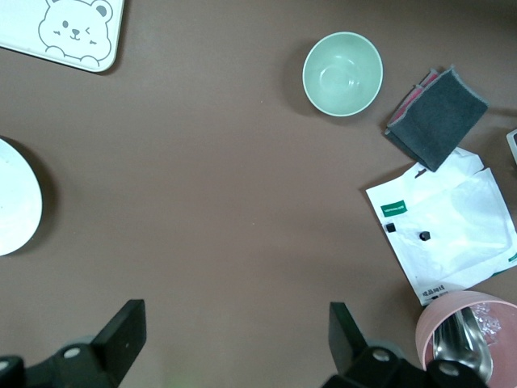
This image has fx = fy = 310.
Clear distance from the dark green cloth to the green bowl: 0.057 meters
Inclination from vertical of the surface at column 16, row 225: 64°
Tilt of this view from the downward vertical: 12°
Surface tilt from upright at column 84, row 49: 89°
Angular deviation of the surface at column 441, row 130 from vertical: 89°
